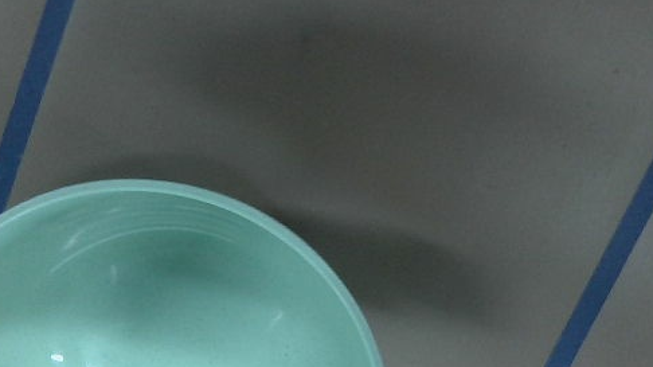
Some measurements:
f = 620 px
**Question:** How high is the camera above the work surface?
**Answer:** The camera is at 237 mm.

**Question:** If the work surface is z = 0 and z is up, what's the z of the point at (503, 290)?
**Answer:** Its height is 0 mm.

